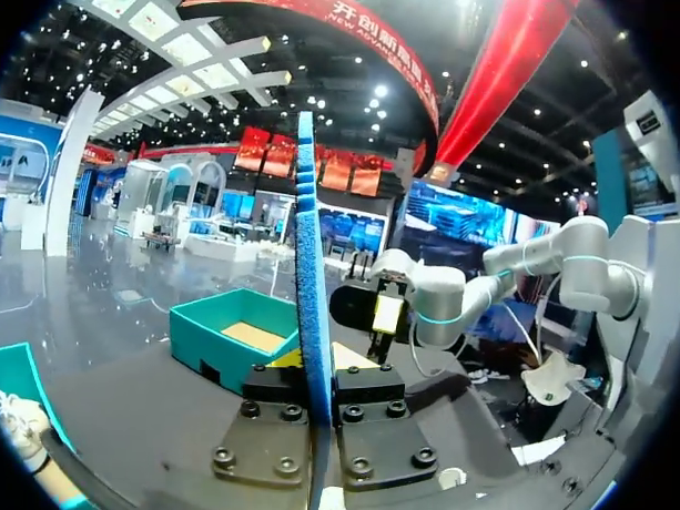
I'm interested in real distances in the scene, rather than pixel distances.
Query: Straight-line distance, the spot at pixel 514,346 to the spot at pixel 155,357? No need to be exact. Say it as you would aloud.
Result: four hundred forty-seven centimetres
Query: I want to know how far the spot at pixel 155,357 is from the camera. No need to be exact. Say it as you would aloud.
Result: forty-two centimetres
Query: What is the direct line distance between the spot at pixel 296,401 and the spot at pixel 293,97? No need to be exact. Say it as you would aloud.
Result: six hundred fifty-eight centimetres
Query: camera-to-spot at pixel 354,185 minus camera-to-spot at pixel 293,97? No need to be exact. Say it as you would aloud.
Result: one hundred forty-seven centimetres
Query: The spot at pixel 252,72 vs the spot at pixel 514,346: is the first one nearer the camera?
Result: no
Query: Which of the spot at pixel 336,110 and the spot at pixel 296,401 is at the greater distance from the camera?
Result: the spot at pixel 336,110
